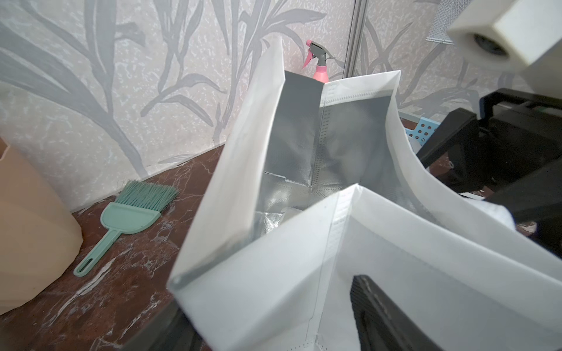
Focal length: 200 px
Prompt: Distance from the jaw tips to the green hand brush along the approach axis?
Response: Approximately 258 millimetres

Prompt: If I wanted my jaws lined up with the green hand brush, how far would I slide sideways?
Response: Left by 304 millimetres

